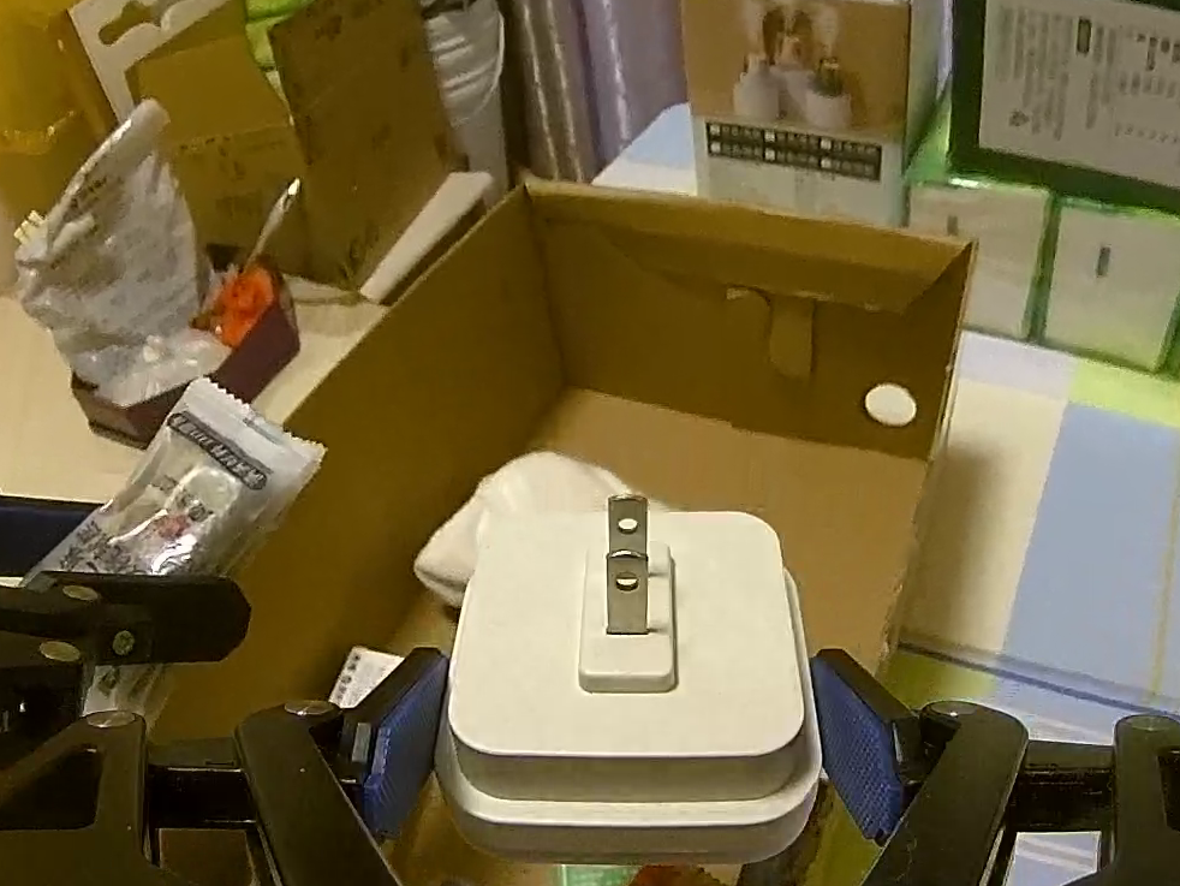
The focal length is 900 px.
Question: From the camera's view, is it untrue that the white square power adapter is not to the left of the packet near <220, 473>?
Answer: No

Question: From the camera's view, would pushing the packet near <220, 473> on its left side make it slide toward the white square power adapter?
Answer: Yes

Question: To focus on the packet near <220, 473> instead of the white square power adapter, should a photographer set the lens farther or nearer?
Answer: Farther

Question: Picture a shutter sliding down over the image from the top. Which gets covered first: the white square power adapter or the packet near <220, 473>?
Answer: The packet

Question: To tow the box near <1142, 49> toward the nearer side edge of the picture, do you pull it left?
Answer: No

